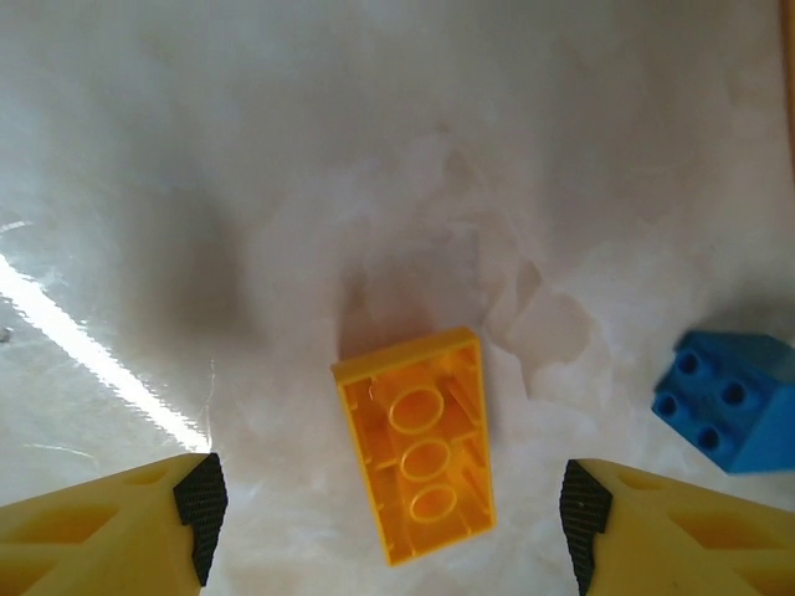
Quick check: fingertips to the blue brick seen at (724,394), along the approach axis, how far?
4.6 cm.
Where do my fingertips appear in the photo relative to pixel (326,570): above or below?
Above.
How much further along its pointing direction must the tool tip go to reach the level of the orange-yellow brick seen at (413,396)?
2.0 cm.
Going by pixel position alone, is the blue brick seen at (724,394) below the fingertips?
No.
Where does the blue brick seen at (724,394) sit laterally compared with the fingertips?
Right: 9.6 cm.
